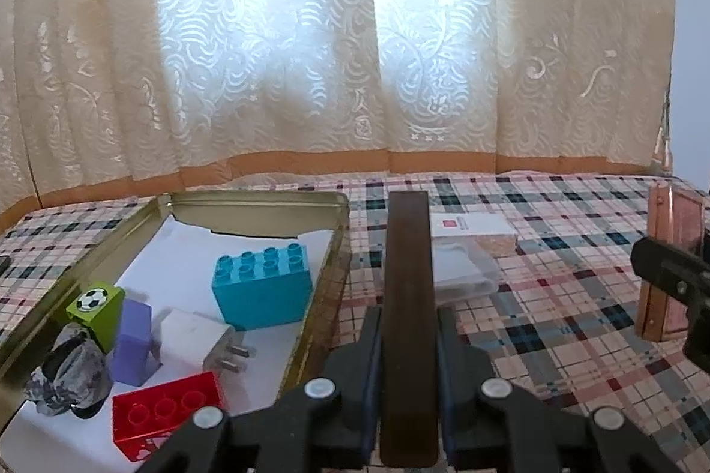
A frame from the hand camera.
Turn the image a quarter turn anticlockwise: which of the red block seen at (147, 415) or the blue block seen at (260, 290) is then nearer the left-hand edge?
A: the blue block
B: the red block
A
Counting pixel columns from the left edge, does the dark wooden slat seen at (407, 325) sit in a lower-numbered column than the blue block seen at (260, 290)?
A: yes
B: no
B
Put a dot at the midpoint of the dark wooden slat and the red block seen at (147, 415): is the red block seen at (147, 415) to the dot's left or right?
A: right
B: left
B
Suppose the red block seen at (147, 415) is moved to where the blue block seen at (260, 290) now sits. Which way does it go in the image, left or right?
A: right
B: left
A
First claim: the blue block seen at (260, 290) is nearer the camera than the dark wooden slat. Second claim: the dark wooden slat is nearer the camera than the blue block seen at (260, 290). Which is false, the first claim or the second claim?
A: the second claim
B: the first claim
B
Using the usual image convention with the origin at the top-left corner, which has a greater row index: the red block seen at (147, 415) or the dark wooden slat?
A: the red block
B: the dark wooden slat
A
